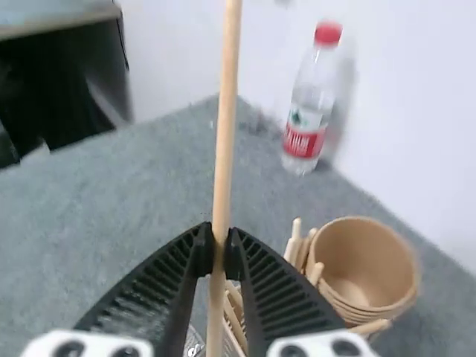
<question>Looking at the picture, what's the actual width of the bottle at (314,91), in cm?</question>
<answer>6 centimeters</answer>
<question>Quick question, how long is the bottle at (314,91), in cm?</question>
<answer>23 centimeters</answer>
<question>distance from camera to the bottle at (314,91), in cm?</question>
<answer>47 centimeters</answer>
